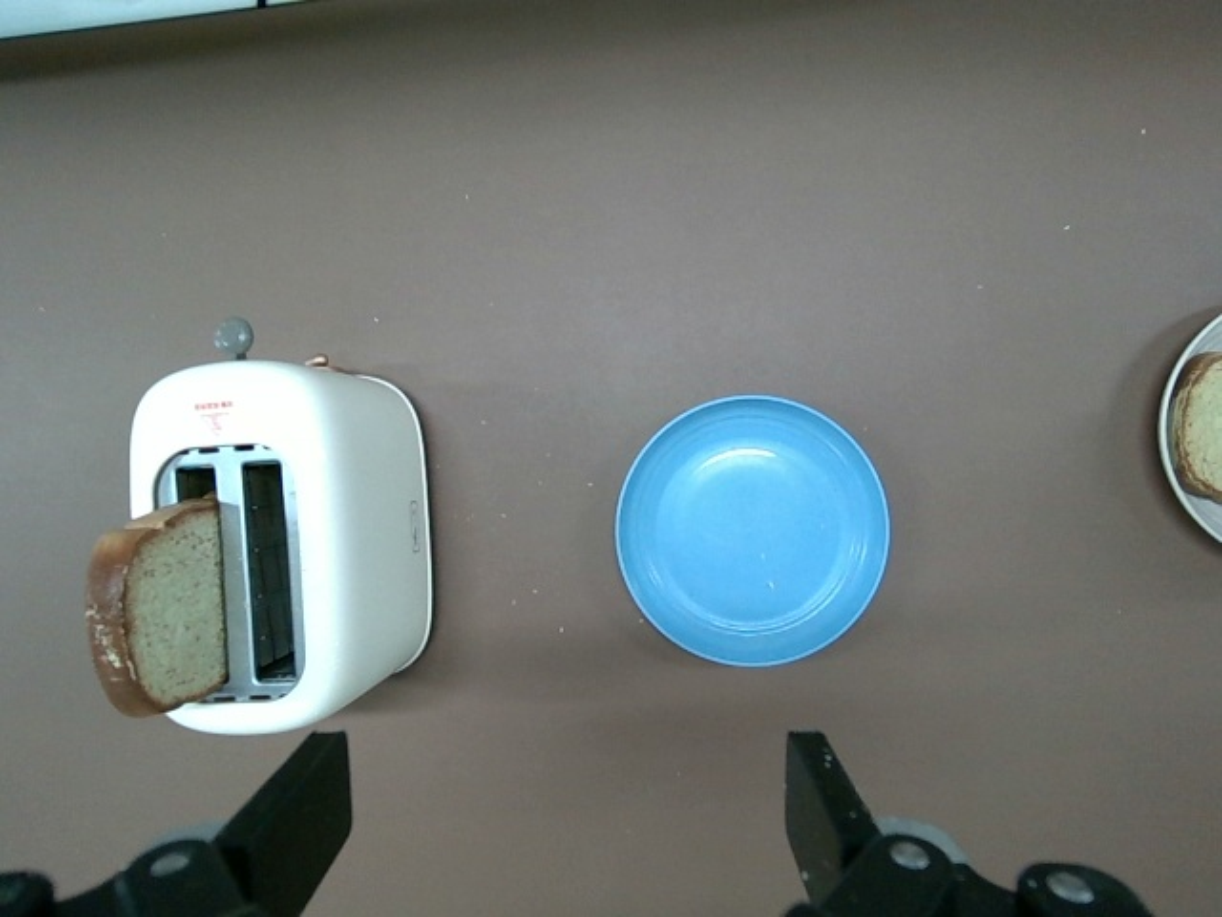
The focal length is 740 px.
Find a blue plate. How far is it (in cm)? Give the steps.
Position in the image: (755, 528)
Opposite edges: (615, 532), (890, 532)
Size in the image = 890 - 615 = 275 px
Real size ≈ 20.0 cm
Distance from the camera = focal length × real size / size in the image = 740 × 20.0 / 275 = 53.8 cm
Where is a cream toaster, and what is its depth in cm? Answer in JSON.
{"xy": [354, 518], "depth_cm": 44.9}
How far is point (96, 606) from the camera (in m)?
0.355
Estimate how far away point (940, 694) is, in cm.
55.3
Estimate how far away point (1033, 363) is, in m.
0.545
